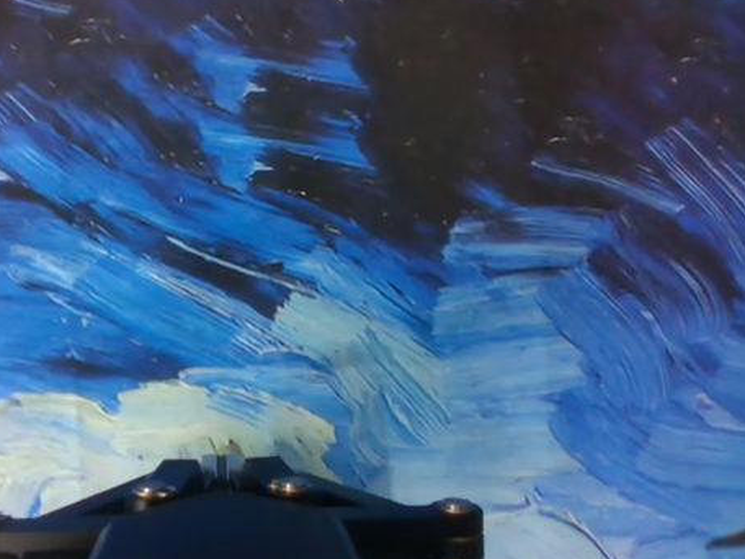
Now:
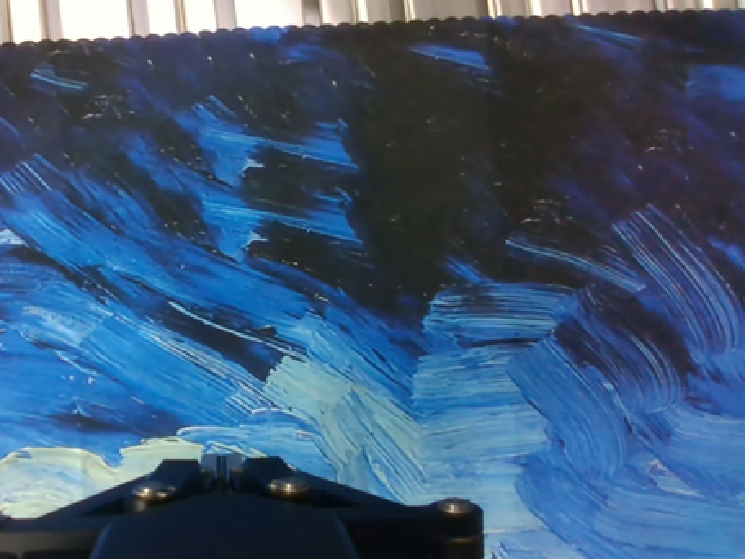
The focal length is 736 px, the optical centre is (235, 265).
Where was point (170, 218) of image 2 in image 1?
[167, 148]
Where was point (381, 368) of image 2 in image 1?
[398, 302]
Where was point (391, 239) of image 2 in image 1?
[405, 164]
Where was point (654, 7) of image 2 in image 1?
out of view
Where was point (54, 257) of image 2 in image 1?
[43, 193]
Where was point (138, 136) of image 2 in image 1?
[129, 61]
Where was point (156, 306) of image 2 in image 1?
[153, 242]
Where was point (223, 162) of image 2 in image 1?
[221, 87]
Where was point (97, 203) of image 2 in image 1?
[87, 135]
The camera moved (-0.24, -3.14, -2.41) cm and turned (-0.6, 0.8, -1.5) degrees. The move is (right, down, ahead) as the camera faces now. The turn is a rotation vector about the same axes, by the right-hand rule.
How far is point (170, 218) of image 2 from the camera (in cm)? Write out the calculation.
Match in image 1: (167, 148)
Lens distortion: small
Corrected for the turn = (167, 148) rotated by (0.6, -0.8, 1.5) degrees = (160, 138)
Parallax in y = 138 − 218 = -80 px
Pixels from centre = 138 − 265 = -127 px
Depth = (focal length × move down − pixels from centre × move ahead) ÷ parallax = (736 × (-3.14) − (-127) × (-2.41)) ÷ (-80) = (-2311.04 − 306.07) ÷ (-80) = -2617.11 ÷ (-80) = 32.7 cm
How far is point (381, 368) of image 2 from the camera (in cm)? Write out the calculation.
Match in image 1: (398, 302)
Lens distortion: small
Corrected for the turn = (398, 302) rotated by (0.6, -0.8, 1.5) degrees = (386, 298)
Parallax in y = 298 − 368 = -70 px
Pixels from centre = 298 − 265 = 33 px
Depth = (focal length × move down − pixels from centre × move ahead) ÷ parallax = (736 × (-3.14) − 33 × (-2.41)) ÷ (-70) = (-2311.04 − (-79.53)) ÷ (-70) = -2231.51 ÷ (-70) = 31.9 cm
